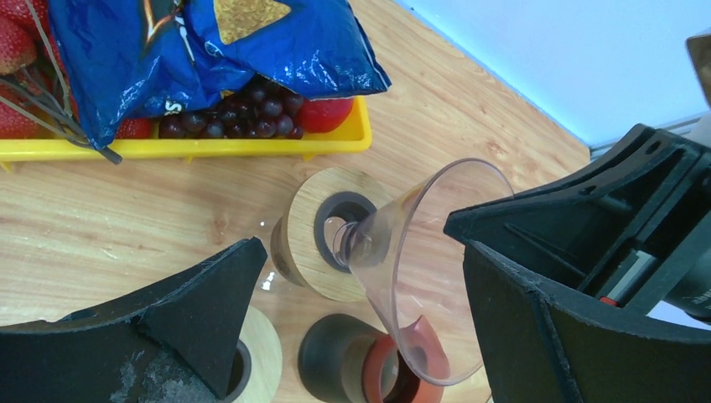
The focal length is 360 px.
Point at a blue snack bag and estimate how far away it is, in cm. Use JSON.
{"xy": [156, 54], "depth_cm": 24.0}
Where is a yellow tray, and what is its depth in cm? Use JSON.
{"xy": [349, 138], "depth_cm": 41.4}
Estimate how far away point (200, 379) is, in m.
0.098
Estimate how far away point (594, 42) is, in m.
0.620
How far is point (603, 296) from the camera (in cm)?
17.7
